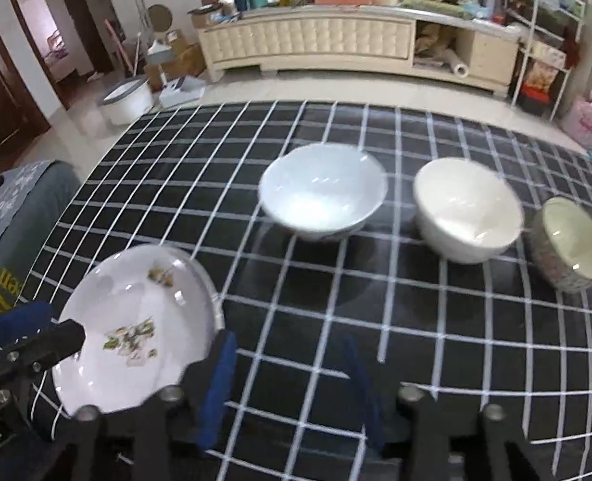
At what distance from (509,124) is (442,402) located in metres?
1.55

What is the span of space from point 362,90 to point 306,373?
1445 mm

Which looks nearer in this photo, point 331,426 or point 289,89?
point 331,426

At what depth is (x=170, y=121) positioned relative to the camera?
0.49 meters

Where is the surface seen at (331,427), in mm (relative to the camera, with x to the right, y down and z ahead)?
(29, 147, 197)

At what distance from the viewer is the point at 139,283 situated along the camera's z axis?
0.26 metres

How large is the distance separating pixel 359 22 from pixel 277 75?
57.4cm

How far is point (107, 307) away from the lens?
0.26 m

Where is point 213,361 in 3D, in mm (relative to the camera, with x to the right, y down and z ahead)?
(-27, 40, 89)

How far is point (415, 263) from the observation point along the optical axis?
0.898ft

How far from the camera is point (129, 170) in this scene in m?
0.42

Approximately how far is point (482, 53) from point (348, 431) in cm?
177.5

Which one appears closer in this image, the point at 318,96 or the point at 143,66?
the point at 318,96

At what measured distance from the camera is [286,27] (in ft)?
4.09

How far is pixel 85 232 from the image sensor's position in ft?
1.17

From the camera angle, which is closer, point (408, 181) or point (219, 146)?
point (408, 181)

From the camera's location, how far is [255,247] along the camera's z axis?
12.00 inches
